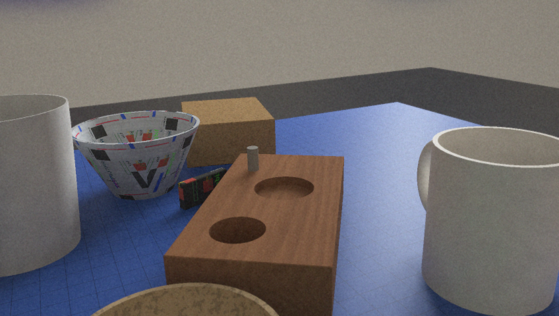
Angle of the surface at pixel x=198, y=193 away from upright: 0°
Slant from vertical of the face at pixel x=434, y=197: 0°
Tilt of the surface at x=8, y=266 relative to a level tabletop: 85°
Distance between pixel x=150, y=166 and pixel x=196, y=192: 1.8 inches
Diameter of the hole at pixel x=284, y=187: 1.8 inches
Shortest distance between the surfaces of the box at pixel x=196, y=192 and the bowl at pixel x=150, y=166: 1.0 inches
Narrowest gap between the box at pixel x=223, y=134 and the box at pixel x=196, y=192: 3.0 inches
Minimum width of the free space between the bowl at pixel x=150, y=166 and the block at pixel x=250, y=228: 1.9 inches
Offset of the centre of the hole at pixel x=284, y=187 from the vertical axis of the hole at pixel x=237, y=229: 2.9 inches
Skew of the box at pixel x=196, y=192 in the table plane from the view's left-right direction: 47°
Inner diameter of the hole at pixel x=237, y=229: 1.4 inches
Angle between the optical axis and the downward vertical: 71°
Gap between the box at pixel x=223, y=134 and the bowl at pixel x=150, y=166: 0.4 inches
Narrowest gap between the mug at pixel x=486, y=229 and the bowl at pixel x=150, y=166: 7.9 inches
